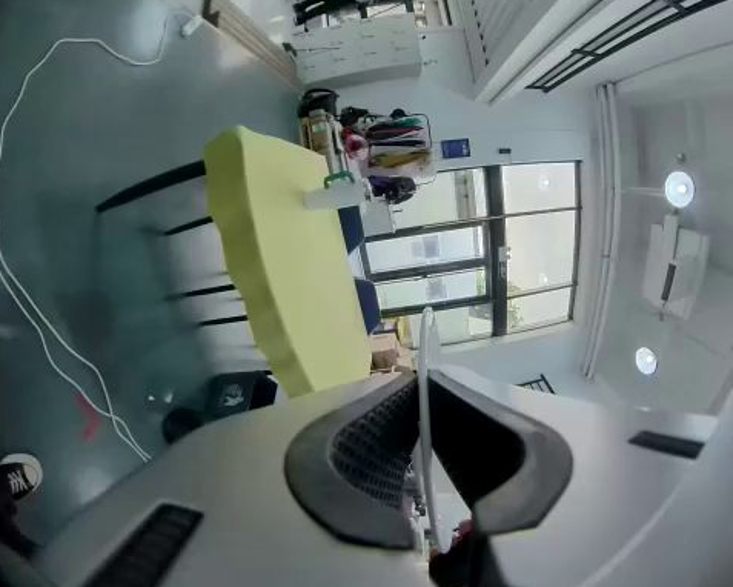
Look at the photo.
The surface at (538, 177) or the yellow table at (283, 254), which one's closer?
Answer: the yellow table at (283, 254)
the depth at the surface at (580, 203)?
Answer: 300.2cm
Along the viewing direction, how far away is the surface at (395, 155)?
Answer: 264.8cm
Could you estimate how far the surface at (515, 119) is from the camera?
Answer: 249.7cm
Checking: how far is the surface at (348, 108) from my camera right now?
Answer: 254.9cm
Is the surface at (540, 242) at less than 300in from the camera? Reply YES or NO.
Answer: YES
